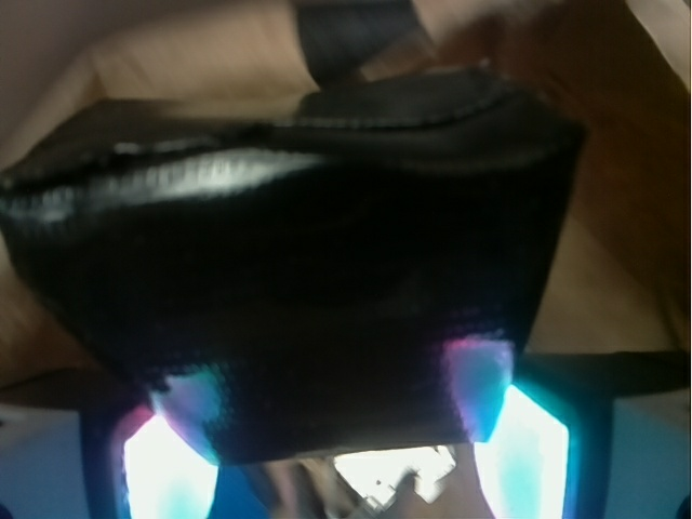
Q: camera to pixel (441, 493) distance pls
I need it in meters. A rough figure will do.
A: roughly 0.15 m
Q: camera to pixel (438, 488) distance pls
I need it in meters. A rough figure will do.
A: roughly 0.15 m
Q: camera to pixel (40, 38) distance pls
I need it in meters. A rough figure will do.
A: roughly 0.19 m
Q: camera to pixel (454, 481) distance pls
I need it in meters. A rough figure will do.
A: roughly 0.15 m
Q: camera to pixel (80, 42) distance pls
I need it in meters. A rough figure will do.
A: roughly 0.18 m
